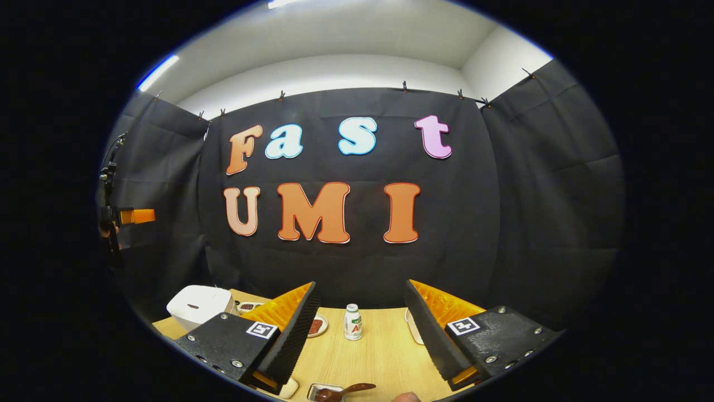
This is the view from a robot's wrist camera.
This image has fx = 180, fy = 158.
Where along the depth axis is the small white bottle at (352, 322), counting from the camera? 45.0 cm
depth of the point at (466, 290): 70.8 cm
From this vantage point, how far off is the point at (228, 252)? 90.3 cm
